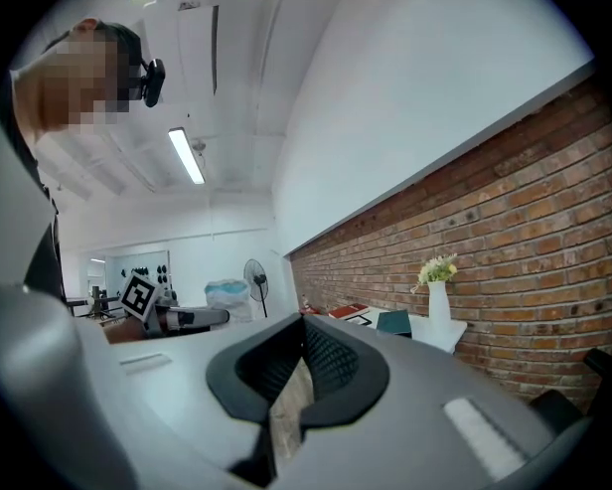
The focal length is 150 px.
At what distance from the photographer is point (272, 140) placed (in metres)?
2.032

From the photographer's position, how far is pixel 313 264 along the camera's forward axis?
2032mm

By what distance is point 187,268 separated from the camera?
264.8cm

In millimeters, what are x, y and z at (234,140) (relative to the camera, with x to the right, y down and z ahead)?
(-1076, -1581, 1862)

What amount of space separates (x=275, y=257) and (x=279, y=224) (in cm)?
76.4

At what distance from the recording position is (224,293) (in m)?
0.254

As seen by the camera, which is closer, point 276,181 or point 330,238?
point 330,238

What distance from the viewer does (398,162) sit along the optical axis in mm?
553

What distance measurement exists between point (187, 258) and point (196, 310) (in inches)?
134.02

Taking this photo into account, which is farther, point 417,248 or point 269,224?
point 269,224

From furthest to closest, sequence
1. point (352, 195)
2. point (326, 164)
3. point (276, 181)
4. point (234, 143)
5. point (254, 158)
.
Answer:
point (276, 181)
point (254, 158)
point (234, 143)
point (326, 164)
point (352, 195)

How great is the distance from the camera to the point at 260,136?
1910 millimetres

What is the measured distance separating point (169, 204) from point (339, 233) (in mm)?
3801

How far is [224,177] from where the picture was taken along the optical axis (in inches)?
105.32

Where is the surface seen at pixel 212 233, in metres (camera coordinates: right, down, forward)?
(-2.026, -0.250, 2.913)

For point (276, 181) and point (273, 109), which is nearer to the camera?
point (273, 109)

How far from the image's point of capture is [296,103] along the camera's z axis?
1411mm

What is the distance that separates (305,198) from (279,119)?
4.164ft

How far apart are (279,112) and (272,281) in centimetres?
301.2

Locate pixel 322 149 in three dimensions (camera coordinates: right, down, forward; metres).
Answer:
(0.139, -0.794, 1.117)

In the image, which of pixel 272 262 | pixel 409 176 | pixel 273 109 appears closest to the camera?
pixel 409 176

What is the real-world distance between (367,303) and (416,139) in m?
1.091

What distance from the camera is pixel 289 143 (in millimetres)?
1835
